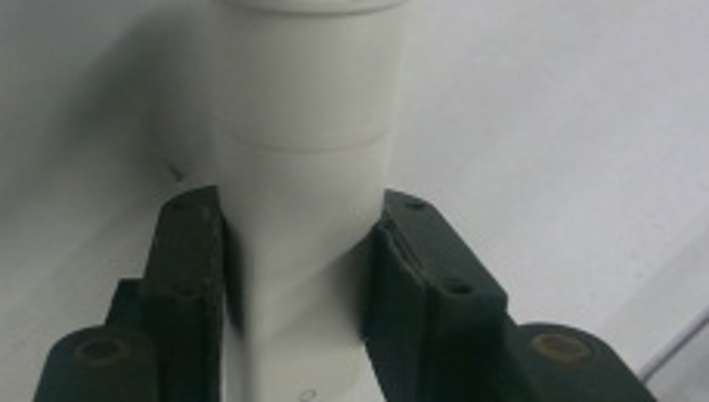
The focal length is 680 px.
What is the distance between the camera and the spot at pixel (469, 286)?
Around 3.1 in.

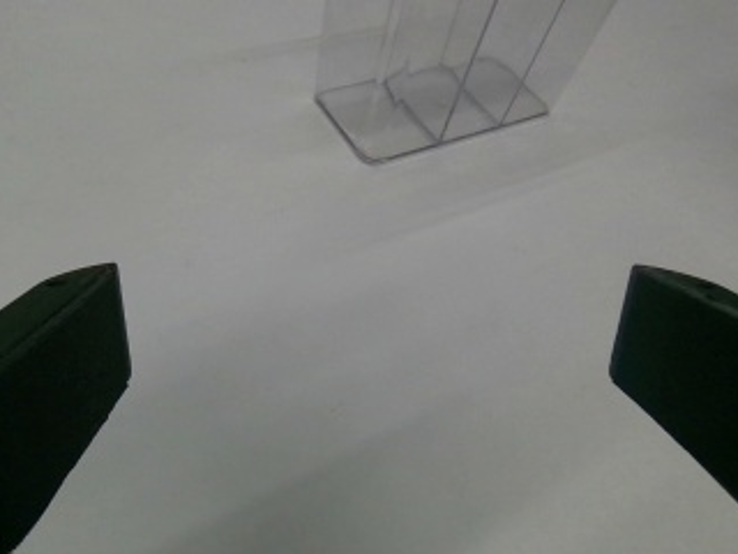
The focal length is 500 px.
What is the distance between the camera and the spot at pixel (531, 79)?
Around 10.1 in.

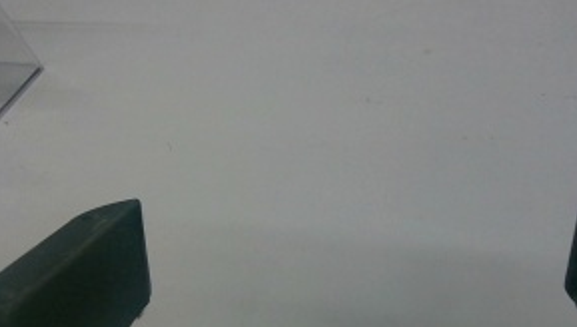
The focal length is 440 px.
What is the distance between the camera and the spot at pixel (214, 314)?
Around 6.3 in.

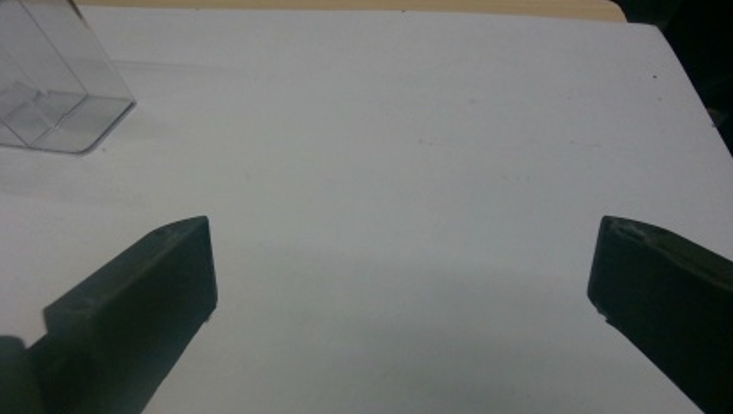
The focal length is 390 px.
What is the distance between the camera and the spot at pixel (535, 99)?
Around 9.7 in.

